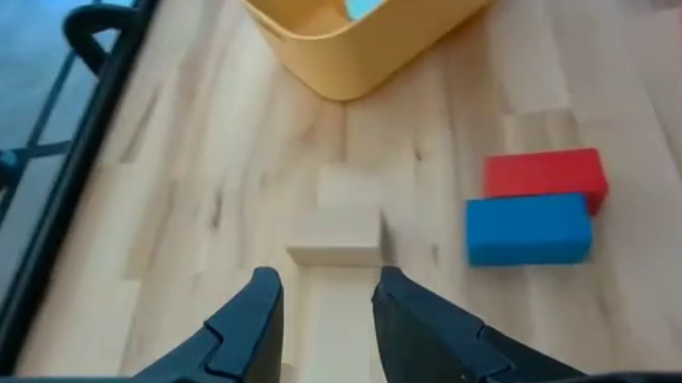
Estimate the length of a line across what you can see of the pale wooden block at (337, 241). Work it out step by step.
Physical size ~ 3.7 cm
Endpoints: (337, 208), (337, 266)
Size in pixels = 266 - 208 = 58 px
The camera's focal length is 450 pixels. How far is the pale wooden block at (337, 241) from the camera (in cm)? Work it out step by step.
Distance from the camera = focal length * physical size / size in pixels = 450 * 3.7 / 58 = 28.7 cm
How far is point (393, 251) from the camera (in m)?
0.288
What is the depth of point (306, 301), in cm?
29.0
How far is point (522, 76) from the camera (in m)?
0.323
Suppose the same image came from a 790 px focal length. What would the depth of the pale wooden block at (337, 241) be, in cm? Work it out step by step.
Distance from the camera = focal length * physical size / size in pixels = 790 * 3.7 / 58 = 50.4 cm
